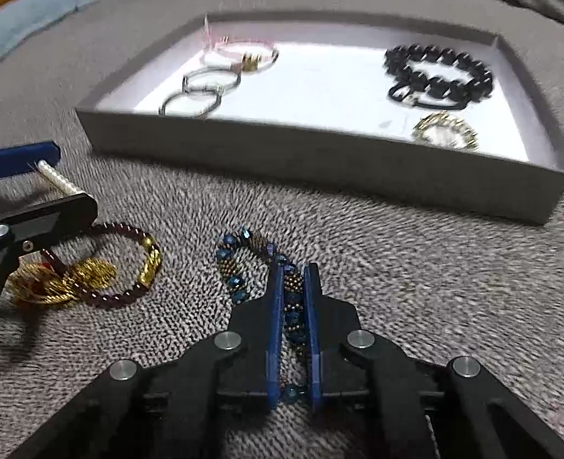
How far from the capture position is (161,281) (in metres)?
0.141

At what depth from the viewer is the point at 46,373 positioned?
4.26 inches

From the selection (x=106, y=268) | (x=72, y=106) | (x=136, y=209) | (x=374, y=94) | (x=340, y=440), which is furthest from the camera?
(x=72, y=106)

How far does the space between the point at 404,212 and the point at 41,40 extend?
0.694m

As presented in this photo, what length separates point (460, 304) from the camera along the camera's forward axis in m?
0.118

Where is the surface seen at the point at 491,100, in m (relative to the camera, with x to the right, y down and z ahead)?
(0.156, -0.092, 0.201)

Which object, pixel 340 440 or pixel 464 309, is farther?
pixel 464 309

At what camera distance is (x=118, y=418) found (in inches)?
2.16

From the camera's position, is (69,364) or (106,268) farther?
(106,268)

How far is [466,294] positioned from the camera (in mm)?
120

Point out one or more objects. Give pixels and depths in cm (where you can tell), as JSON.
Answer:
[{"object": "blue beaded bracelet", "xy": [240, 260]}, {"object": "grey blanket", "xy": [458, 301], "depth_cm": 11.9}]

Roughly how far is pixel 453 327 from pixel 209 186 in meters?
0.134

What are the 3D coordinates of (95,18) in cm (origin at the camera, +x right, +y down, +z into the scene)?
(-35.6, -38.2, 46.7)

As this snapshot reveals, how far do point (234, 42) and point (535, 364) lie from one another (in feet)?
1.130

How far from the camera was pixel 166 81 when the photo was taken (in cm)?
26.2

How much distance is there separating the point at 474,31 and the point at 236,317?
291 mm

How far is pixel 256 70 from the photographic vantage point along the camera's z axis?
0.256 metres

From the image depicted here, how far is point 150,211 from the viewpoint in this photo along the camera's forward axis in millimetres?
167
